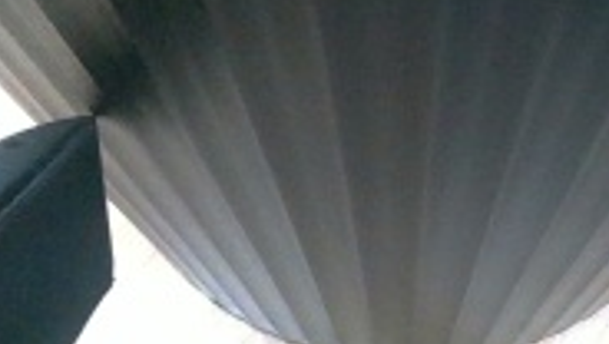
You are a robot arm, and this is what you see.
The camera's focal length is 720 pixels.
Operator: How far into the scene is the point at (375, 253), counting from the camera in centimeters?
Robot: approx. 11.4 cm
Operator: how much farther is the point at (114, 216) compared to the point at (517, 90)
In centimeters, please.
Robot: approx. 15.3 cm
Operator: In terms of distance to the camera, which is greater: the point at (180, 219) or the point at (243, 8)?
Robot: the point at (180, 219)
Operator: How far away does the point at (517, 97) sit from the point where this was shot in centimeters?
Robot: approx. 7.6 cm
